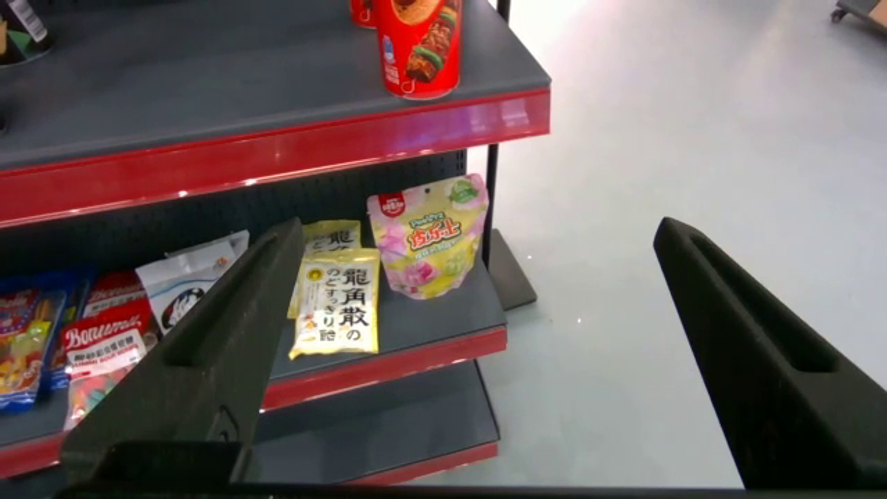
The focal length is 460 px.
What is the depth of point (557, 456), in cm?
116.9
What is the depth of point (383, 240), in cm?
67.9
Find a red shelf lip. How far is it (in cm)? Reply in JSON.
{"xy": [75, 187], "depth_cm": 34.9}
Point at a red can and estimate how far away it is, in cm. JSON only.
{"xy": [420, 22], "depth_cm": 34.2}
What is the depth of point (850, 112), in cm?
209.6
